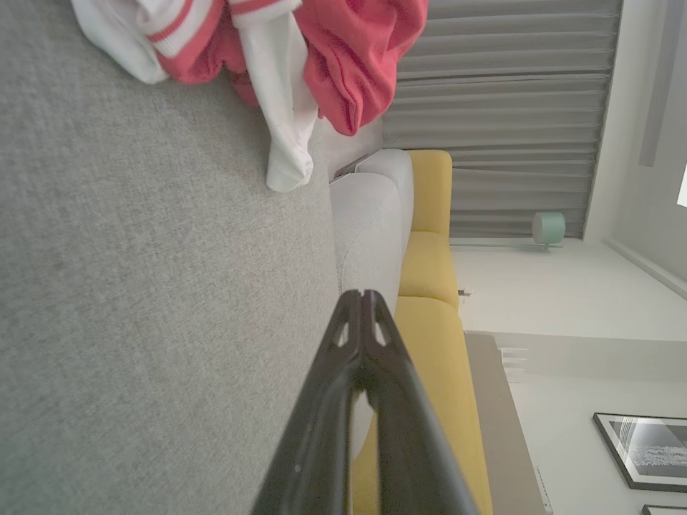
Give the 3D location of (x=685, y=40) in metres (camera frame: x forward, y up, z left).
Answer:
(2.450, 1.652, -2.581)

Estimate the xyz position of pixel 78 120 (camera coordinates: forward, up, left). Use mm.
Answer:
(113, 43, 84)

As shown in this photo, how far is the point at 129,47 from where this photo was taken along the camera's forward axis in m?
0.119

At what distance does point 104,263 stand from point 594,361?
2.408 meters

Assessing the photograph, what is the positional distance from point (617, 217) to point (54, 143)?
167.71 inches

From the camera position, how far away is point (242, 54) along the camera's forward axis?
0.499ft

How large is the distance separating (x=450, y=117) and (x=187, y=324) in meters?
3.698

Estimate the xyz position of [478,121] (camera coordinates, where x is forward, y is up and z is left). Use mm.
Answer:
(3361, 1305, -1301)

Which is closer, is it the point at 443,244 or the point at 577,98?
the point at 443,244

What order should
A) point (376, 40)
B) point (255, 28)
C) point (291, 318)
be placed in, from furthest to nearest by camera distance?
point (291, 318) > point (376, 40) > point (255, 28)

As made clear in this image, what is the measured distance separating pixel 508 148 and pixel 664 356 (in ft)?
7.454

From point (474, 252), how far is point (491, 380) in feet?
6.220

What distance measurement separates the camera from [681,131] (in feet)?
8.251

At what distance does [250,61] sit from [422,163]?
277.5cm

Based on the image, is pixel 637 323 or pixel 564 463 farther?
pixel 637 323

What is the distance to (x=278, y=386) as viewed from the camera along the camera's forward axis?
24.5 cm

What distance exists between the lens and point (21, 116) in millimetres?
98

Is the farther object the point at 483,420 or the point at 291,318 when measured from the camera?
the point at 483,420

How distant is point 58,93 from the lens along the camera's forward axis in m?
0.107

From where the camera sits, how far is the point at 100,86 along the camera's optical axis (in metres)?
0.119

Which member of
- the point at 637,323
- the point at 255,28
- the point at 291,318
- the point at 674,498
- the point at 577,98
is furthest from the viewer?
the point at 577,98

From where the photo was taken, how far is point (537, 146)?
3.328 metres

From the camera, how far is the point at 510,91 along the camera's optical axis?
3222 millimetres
